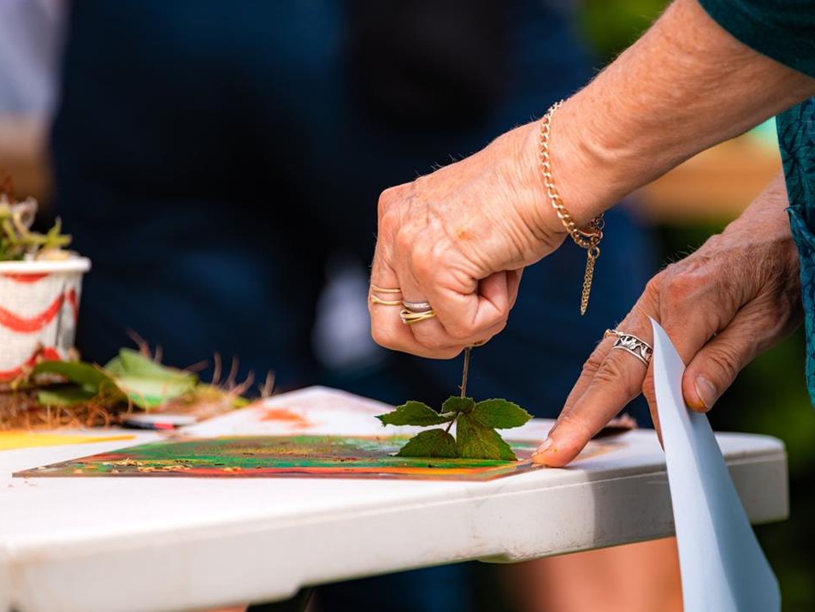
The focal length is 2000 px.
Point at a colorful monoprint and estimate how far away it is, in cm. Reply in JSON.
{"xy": [291, 460], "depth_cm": 100.8}
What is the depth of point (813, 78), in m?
0.905
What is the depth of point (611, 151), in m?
0.951
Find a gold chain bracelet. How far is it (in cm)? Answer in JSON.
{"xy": [563, 213], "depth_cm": 97.1}
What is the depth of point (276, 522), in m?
0.869
